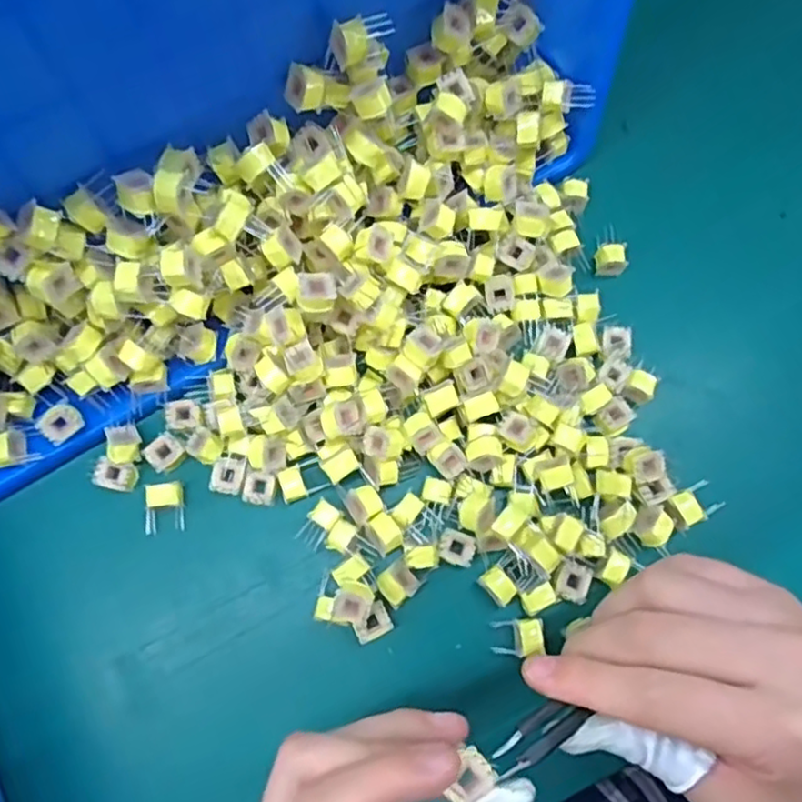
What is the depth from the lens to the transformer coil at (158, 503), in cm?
30.6
